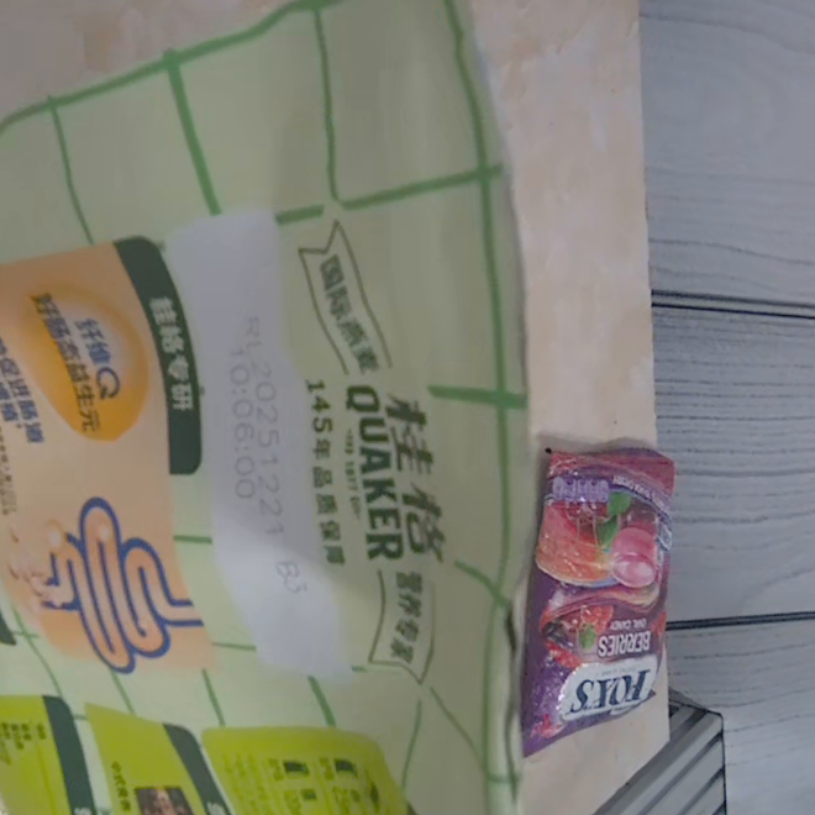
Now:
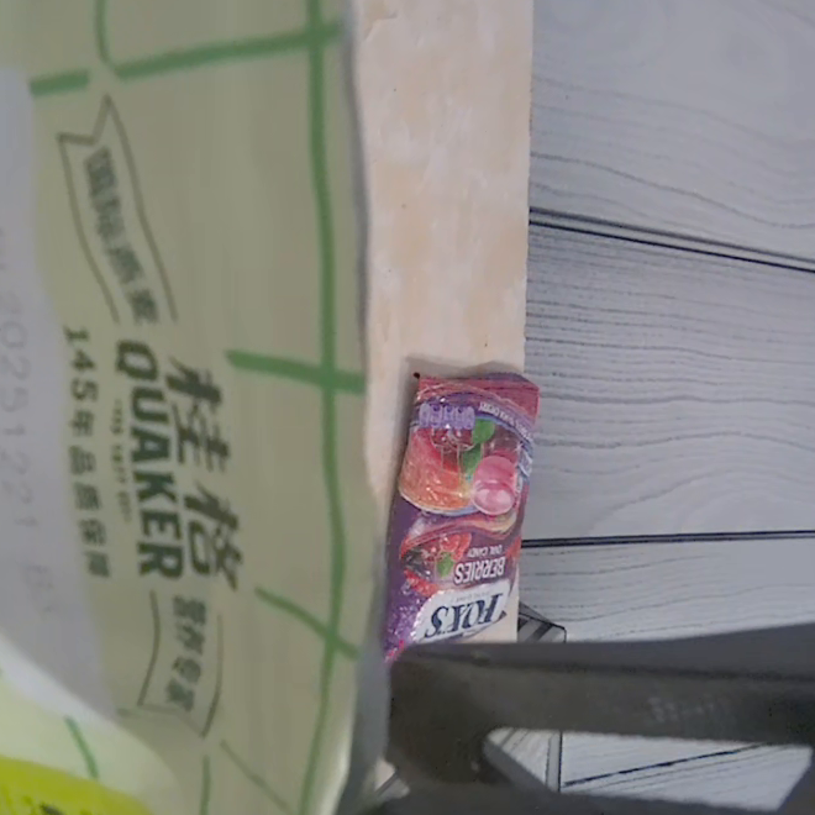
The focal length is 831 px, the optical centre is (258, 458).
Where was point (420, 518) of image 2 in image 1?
[559, 589]
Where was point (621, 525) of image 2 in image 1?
[776, 602]
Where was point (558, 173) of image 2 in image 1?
[679, 256]
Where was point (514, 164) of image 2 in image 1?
[633, 250]
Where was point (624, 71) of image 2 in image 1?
[737, 153]
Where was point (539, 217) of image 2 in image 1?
[662, 299]
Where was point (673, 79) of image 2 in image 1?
[789, 157]
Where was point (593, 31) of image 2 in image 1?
[703, 120]
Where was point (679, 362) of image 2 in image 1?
out of view
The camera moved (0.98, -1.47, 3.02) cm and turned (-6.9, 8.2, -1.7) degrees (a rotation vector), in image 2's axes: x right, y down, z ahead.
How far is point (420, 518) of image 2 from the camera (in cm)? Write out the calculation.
Match in image 1: (559, 589)
Lens distortion: small, but non-square pixels can throw off triangulation
Depth by eye ≈ 42.3 cm
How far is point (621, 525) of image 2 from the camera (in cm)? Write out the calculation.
Match in image 1: (776, 602)
Lens distortion: small, but non-square pixels can throw off triangulation
Depth by eye ≈ 58.2 cm
